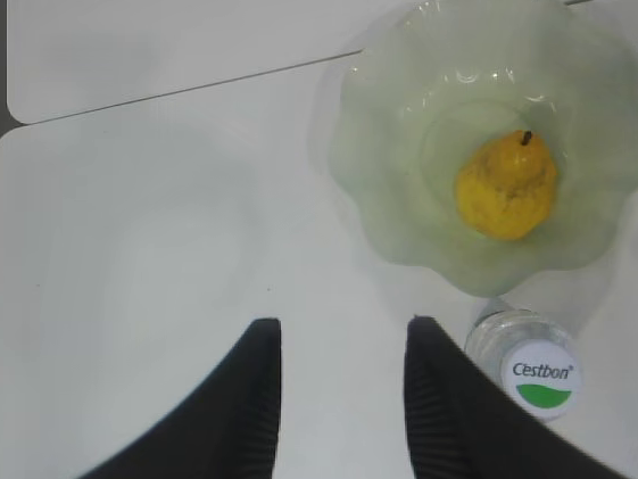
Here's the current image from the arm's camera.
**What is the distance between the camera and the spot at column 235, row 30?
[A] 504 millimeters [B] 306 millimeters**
[A]

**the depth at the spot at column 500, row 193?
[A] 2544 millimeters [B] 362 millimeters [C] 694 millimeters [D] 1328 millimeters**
[B]

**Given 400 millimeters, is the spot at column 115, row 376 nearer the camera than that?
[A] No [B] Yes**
[A]

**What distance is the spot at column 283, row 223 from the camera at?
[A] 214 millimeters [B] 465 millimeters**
[B]

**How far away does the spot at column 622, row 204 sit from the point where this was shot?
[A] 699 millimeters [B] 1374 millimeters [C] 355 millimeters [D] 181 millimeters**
[C]

